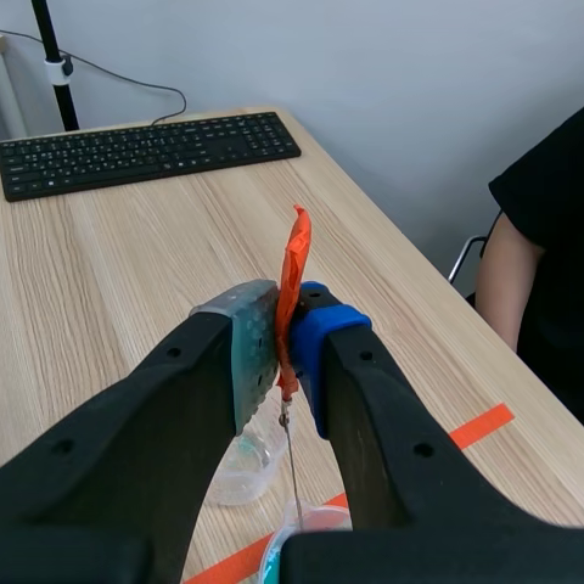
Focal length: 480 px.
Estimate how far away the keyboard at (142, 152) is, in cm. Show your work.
Physical size ≈ 41.7 cm
Edge pixels: (0, 173), (287, 132)
Size in pixels = √((287 - 0)² + (173 - 132)²) = 290 px
Depth = focal length · physical size / size in pixels = 480 · 41.7 / 290 = 69.0 cm
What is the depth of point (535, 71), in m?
0.751
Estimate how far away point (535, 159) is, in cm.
65.3
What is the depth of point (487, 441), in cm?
48.6
